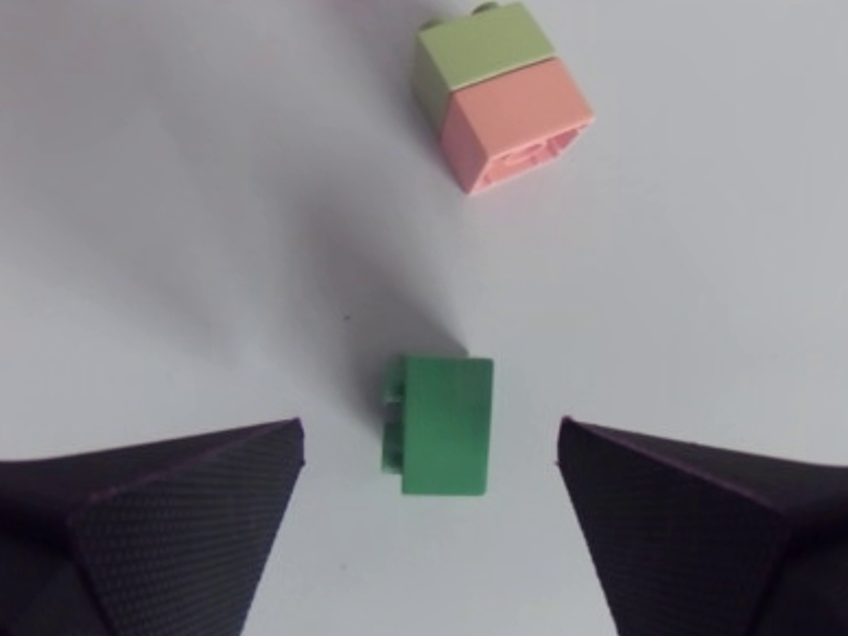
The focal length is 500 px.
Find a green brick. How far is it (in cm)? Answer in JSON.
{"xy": [446, 427], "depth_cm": 10.5}
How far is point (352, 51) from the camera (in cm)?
14.1
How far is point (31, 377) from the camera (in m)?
0.12
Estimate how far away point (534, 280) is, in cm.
14.1
